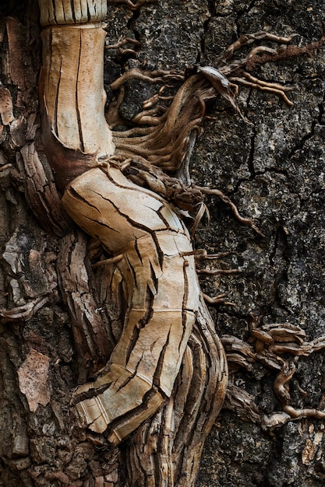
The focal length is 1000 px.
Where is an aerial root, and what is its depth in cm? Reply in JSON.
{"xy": [231, 205], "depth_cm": 51.9}
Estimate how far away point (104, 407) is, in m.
0.49
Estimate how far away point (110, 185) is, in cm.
49.4
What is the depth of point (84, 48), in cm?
49.5
